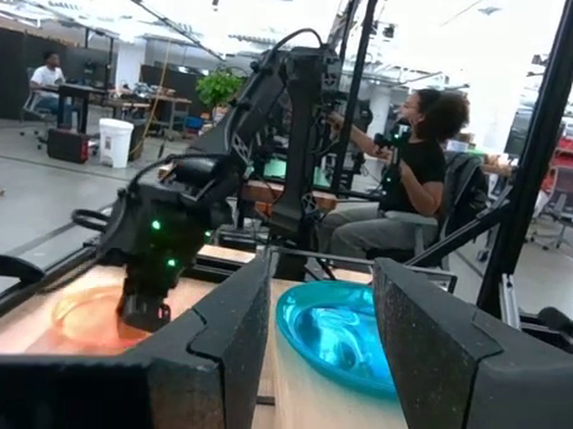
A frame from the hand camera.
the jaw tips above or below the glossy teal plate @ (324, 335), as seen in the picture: above
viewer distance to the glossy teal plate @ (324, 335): 0.334 metres
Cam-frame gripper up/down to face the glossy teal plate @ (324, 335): down
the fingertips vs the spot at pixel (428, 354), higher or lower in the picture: higher
